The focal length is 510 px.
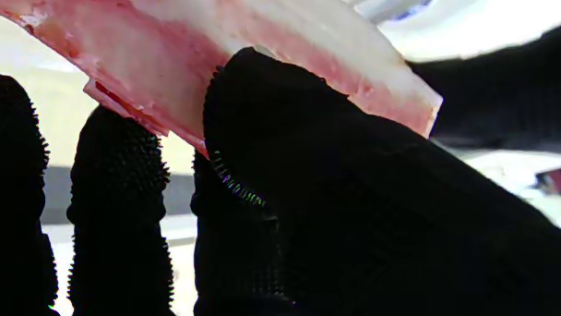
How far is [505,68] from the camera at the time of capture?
20.5 cm

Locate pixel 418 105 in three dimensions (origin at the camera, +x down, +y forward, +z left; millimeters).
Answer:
(-14, 147, -34)

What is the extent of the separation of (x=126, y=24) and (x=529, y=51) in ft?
0.523

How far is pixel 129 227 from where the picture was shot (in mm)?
98

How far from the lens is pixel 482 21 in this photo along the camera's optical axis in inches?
17.35

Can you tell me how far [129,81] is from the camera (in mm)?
94

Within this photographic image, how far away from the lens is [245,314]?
0.107 metres

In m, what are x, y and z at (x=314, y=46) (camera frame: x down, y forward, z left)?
(-0.025, 0.121, -0.007)

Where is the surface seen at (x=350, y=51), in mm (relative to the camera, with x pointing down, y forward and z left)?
(-26, 130, -16)

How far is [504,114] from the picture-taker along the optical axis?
206 mm

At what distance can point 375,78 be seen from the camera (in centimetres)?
13.6

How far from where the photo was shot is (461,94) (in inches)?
8.19

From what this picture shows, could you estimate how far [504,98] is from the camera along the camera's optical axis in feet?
0.670
